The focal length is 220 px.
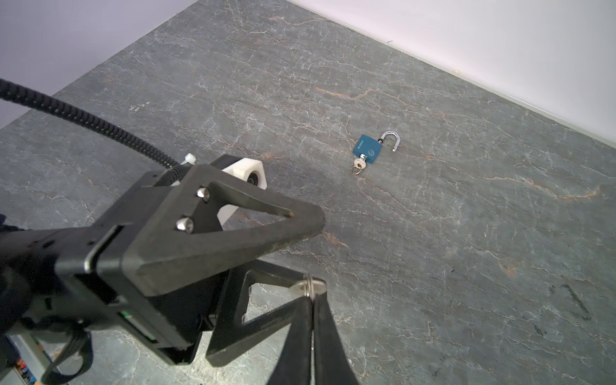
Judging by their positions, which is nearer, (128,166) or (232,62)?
(128,166)

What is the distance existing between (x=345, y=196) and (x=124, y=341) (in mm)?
324

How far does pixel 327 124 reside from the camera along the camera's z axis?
0.389 m

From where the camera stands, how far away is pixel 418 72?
44.5 centimetres

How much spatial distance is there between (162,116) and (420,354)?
0.518m

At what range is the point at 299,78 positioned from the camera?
434 millimetres

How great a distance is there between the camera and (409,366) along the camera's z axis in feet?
0.814

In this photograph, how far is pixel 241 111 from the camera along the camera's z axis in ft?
1.304

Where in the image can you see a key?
(302,286)

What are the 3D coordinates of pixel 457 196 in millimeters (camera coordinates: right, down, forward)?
(226, 17, 334)

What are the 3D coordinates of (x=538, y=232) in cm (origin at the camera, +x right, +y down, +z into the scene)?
(32.9, 6.4, 31.3)

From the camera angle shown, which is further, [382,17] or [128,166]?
[382,17]

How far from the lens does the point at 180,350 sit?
0.111 metres

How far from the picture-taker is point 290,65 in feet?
1.472

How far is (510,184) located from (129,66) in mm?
734

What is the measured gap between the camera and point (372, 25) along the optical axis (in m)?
0.493

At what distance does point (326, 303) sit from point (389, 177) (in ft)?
0.956

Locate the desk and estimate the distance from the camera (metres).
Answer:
[467,233], 0.311 metres

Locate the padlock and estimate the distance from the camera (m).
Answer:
(366, 150), 0.350 m

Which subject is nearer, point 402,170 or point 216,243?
point 216,243
